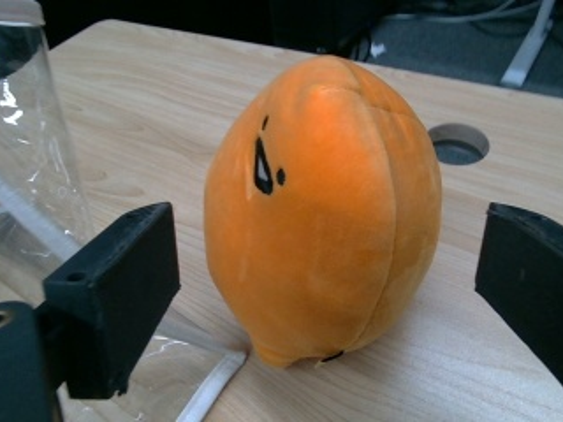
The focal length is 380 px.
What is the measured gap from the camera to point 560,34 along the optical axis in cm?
143.6

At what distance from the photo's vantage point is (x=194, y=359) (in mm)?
222

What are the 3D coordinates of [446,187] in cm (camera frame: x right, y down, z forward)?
(11.9, -1.7, 27.1)

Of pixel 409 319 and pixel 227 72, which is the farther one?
pixel 227 72

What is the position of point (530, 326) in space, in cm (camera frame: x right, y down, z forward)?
(5.4, 2.5, 8.0)

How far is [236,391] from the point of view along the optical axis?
20.8cm

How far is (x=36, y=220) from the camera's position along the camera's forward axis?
0.134m

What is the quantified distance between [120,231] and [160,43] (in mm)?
481

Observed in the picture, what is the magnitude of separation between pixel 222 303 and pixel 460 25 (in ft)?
5.793

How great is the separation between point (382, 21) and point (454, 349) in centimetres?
178.0

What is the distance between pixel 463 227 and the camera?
247 millimetres

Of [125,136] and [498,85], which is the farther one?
[498,85]

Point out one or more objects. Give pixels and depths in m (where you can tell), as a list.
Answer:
- toy [324,211]: 0.126 m
- bag [4,150]

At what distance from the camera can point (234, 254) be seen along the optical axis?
15.6 cm

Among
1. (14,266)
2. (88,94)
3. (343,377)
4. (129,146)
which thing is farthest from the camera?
(88,94)

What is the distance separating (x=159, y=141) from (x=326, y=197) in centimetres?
27.7

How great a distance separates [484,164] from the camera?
27.8cm

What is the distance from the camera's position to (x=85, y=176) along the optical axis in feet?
1.142
